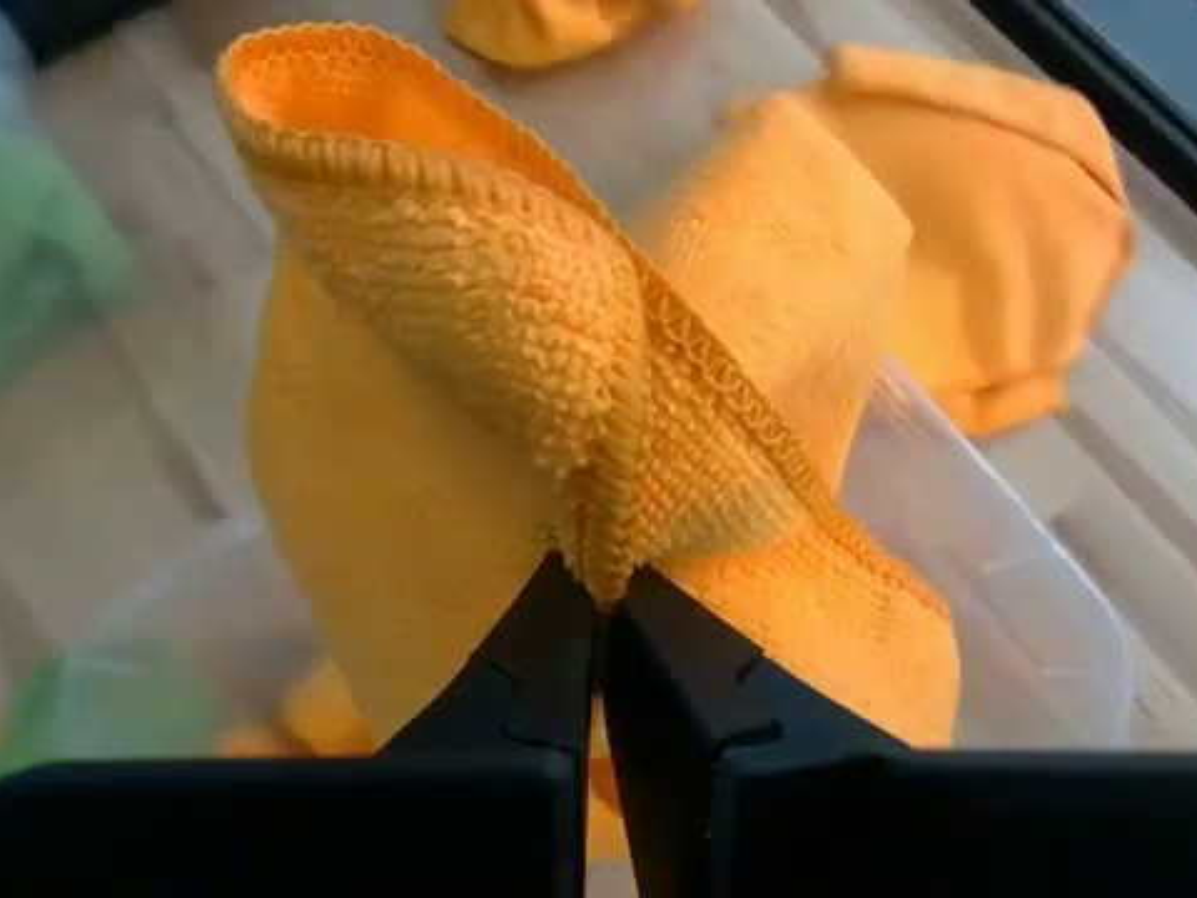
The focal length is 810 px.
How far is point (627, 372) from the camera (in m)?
0.099
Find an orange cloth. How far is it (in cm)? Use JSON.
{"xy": [978, 140], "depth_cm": 37.2}
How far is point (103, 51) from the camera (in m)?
0.465
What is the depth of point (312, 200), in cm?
10.0
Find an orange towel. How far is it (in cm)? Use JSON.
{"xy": [537, 387], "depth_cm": 9.8}
